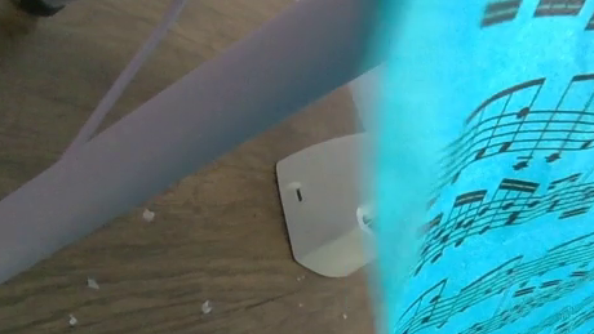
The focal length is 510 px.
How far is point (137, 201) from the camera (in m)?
0.129
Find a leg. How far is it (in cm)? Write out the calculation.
Location: (306, 53)
Opposite edges: (147, 103), (192, 170)
Size in the image = √((192 − 147)² + (170 − 103)²) = 81 px
Real size ≈ 1.8 cm
Depth = focal length × real size ÷ size in the image = 510 × 1.8 ÷ 81 = 11.3 cm
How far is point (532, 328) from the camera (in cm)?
17.0
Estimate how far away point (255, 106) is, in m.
0.110
